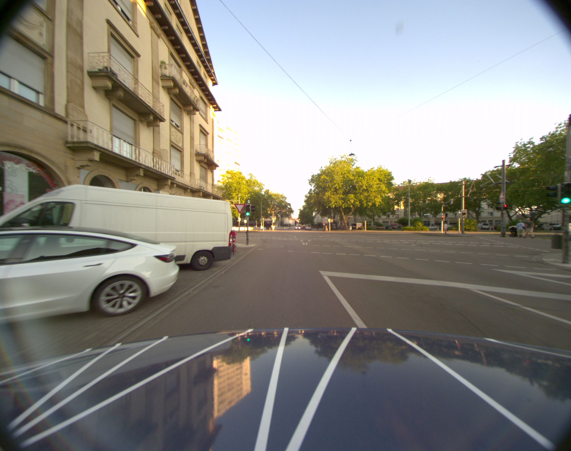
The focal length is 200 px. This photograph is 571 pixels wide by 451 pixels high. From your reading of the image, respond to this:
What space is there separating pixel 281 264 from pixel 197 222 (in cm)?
373

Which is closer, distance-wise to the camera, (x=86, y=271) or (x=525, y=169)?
(x=86, y=271)

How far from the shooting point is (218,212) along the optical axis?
6.76 meters

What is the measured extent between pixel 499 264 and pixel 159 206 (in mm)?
13168

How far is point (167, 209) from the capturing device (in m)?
6.17

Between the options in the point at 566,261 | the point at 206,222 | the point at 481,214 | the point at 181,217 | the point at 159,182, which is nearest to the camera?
the point at 181,217

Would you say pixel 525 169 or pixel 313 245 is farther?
pixel 525 169

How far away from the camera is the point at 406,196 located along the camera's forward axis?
75.4 meters

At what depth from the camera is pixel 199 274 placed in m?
6.43

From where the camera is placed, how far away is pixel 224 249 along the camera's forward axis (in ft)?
22.6

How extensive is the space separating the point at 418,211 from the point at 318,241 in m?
69.2

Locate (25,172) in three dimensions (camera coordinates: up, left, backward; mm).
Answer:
(1990, 9354, -7193)

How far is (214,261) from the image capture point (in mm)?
6758

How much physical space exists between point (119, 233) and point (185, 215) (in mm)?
1624

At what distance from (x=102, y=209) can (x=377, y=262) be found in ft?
31.0

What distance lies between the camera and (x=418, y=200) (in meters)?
64.4

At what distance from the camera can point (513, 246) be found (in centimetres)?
1409

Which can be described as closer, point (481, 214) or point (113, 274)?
point (113, 274)

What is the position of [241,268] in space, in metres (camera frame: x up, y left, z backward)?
(-1.60, 1.75, -7.83)

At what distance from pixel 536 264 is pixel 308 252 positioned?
403 inches

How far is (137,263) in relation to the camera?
356 cm

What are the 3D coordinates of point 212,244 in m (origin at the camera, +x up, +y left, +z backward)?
(-0.56, 2.47, -6.66)

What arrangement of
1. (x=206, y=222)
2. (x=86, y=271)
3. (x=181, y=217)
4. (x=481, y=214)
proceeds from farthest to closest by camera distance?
(x=481, y=214), (x=206, y=222), (x=181, y=217), (x=86, y=271)
